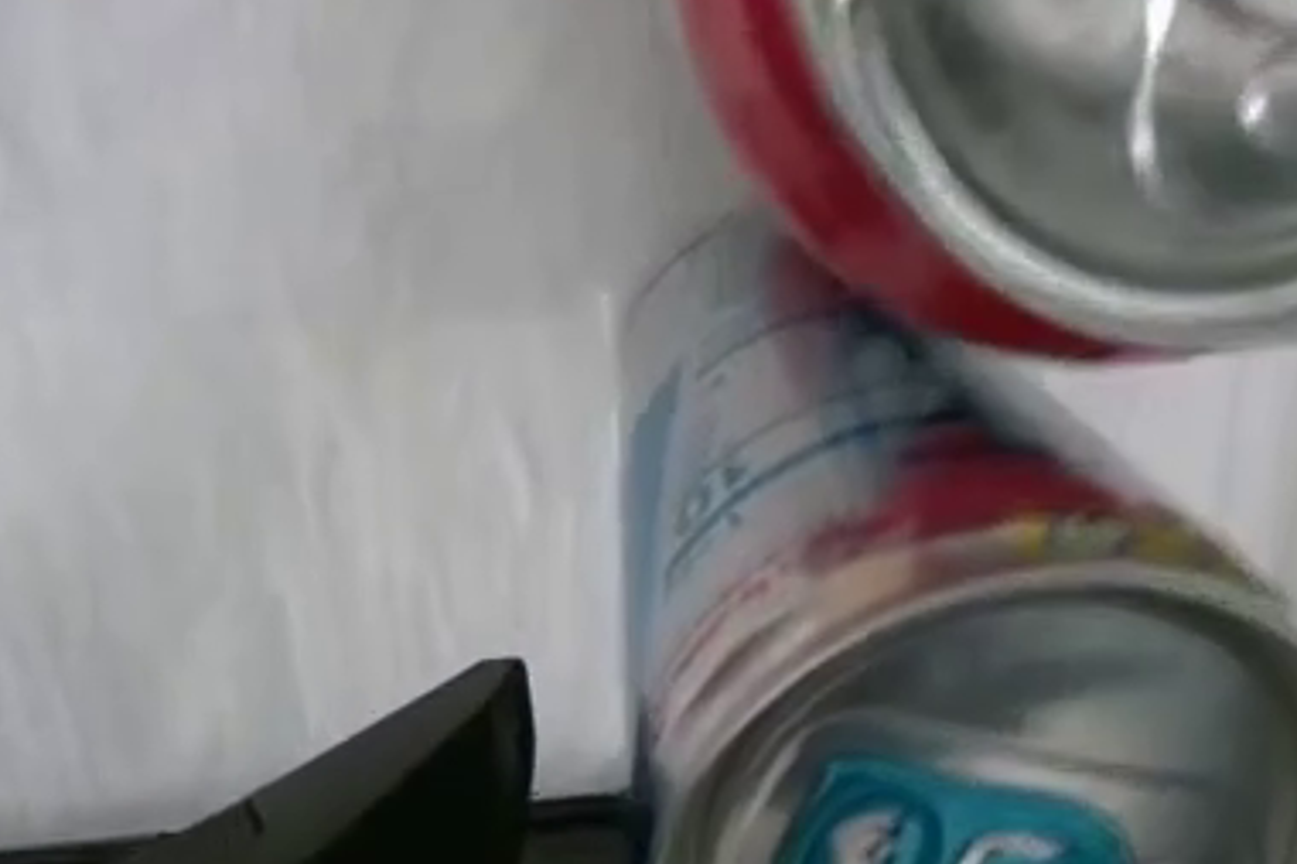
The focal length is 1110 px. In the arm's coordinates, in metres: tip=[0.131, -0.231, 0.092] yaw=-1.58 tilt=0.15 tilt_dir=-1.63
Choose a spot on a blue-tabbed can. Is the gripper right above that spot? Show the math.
Blue-tabbed can: at (998, 828)
Where the gripper would land: (865, 719)
Error right in the picture ≈ 0.001 m
Error up in the picture ≈ 0.011 m, ignoring height (the point only appears below the landing spot because of the viewpoint)
Picture right, in the arm's axes = (cos(yaw), sin(yaw)) = (cos(-1.58), sin(-1.58)) = (-0.009, -1.000)
Picture up, in the arm's axes = (-sin(yaw), cos(yaw)) = (1.000, -0.009)
Move = error right × picture right + error up × picture up = 0.001 × (-0.009, -1.000) + 0.011 × (1.000, -0.009) = (0.011, -0.001) m
Target = tip + move = (0.131, -0.231) + (0.011, -0.001) = (0.142, -0.232) m
Distance to move = √(0.011² + (-0.001)²) = 0.011 m
Lined up (within 0.02 m)? 0.011 < 0.02, so yes
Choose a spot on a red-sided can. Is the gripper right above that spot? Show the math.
Red-sided can: at (1203, 93)
Where the gripper would land: (865, 719)
Error right in the picture ≈ 0.011 m
Error up in the picture ≈ 0.058 m
Picture right, in the arm's axes = (cos(yaw), sin(yaw)) = (cos(-1.58), sin(-1.58)) = (-0.009, -1.000)
Picture up, in the arm's axes = (-sin(yaw), cos(yaw)) = (1.000, -0.009)
Move = error right × picture right + error up × picture up = 0.011 × (-0.009, -1.000) + 0.058 × (1.000, -0.009) = (0.058, -0.012) m
Target = tip + move = (0.131, -0.231) + (0.058, -0.012) = (0.189, -0.243) m
Distance to move = √(0.058² + (-0.012)²) = 0.059 m
Lined up (within 0.02 m)? 0.059 ≥ 0.02, so no
